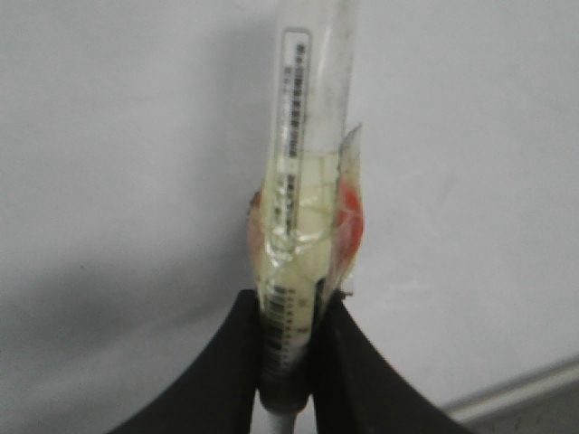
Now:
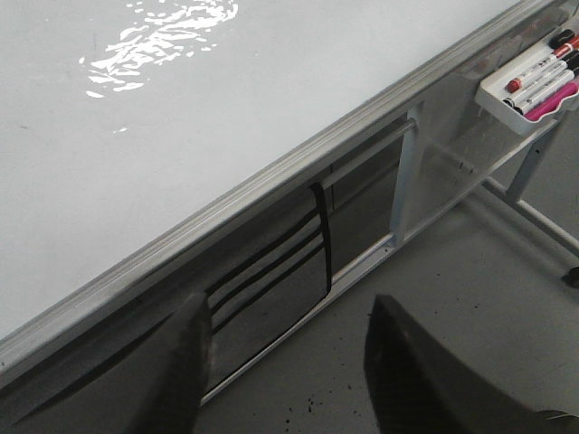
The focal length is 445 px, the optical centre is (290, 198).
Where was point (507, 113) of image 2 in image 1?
out of view
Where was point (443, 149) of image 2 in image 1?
out of view
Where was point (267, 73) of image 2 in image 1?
out of view
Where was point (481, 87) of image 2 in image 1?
out of view
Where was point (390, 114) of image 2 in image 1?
out of view
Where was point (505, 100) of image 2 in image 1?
out of view
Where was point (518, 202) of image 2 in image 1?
out of view
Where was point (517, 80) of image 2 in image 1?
out of view
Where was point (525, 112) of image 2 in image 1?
out of view
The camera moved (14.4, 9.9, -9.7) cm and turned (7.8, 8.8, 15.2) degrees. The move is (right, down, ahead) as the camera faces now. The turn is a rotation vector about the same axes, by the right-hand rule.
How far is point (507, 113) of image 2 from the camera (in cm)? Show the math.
In image 1: out of view, so can't triangulate
Depth by eye ≈ 53.6 cm
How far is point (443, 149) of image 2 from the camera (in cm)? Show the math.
In image 1: out of view, so can't triangulate
Depth by eye ≈ 61.2 cm
